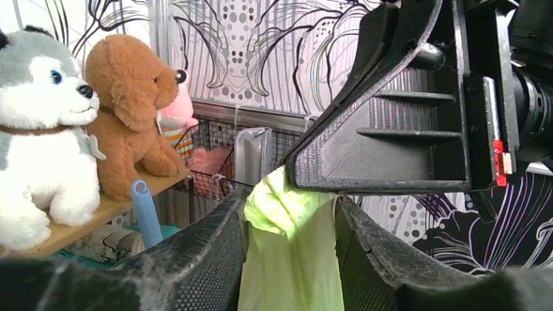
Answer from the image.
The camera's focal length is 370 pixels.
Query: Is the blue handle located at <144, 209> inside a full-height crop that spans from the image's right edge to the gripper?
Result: no
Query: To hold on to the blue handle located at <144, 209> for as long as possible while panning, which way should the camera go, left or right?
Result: left
